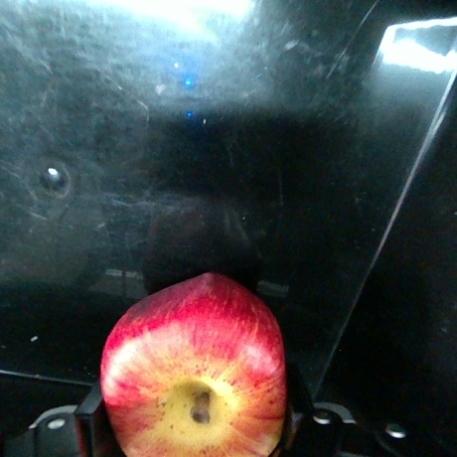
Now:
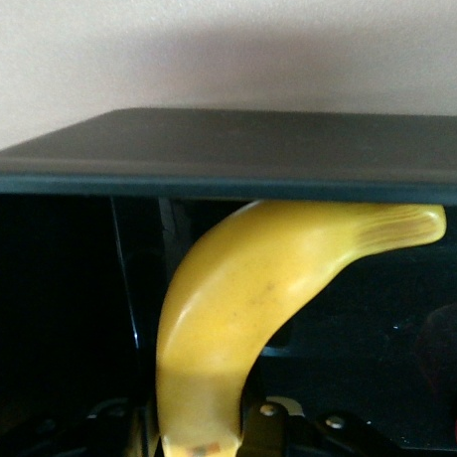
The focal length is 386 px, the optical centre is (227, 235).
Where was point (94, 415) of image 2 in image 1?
on the gripper
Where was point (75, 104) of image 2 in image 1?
out of view
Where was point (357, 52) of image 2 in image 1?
out of view
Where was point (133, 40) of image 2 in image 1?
out of view
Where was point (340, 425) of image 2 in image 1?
on the gripper
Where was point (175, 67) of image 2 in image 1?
out of view
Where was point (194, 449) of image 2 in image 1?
out of view
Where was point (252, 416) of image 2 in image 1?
on the gripper
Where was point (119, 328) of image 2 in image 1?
out of view
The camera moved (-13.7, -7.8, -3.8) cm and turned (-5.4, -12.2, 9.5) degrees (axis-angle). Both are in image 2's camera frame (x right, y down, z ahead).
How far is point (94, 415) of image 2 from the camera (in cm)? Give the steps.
In image 1: it moves with the camera, so can't triangulate
Estimated depth: about 11.7 cm
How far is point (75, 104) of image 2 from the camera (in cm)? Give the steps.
In image 1: out of view, so can't triangulate
Estimated depth: about 16.1 cm
